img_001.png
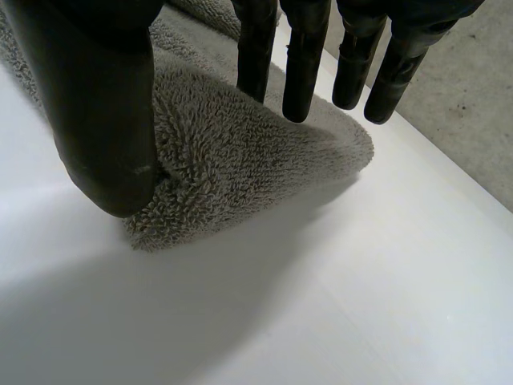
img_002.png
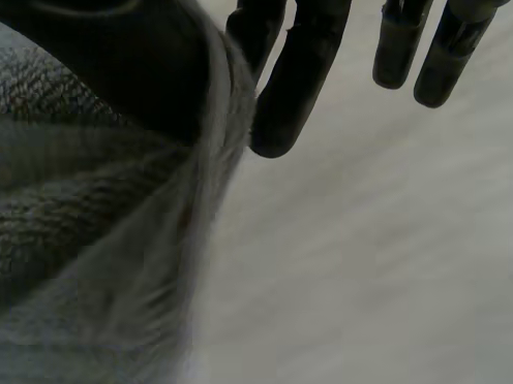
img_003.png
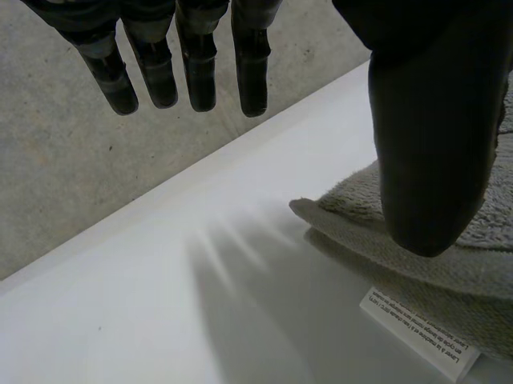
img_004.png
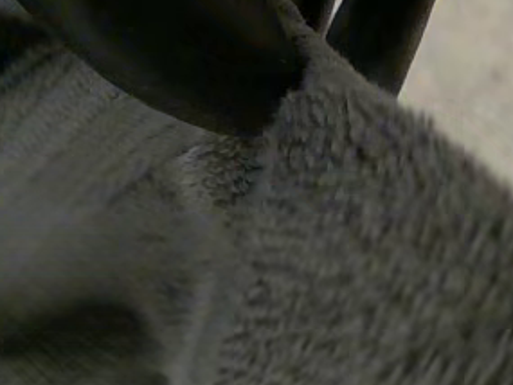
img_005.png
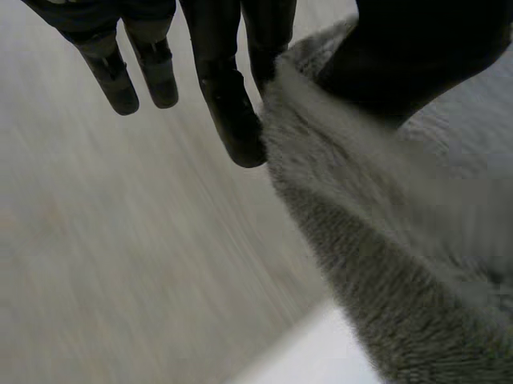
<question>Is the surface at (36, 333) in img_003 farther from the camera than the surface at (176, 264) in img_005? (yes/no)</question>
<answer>no</answer>
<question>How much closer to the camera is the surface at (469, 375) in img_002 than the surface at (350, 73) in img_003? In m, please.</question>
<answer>0.18 m</answer>
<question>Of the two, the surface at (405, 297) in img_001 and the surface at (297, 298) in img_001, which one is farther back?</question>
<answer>the surface at (405, 297) in img_001</answer>
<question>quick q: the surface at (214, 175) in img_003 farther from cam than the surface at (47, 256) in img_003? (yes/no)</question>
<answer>no</answer>
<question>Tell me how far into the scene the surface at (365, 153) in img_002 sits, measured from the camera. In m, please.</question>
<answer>0.60 m</answer>
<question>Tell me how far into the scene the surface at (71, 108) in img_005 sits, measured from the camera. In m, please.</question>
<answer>0.54 m</answer>
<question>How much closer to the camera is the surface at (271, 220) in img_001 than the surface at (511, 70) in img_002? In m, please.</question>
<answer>0.40 m</answer>
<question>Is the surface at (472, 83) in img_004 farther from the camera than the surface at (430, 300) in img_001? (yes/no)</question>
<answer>yes</answer>
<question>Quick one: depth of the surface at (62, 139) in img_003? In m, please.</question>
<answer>0.52 m</answer>
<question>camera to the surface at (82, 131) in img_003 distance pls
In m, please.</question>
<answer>0.53 m</answer>
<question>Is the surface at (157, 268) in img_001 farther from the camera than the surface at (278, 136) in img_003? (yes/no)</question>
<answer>no</answer>
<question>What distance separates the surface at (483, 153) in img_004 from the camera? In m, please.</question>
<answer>0.69 m</answer>
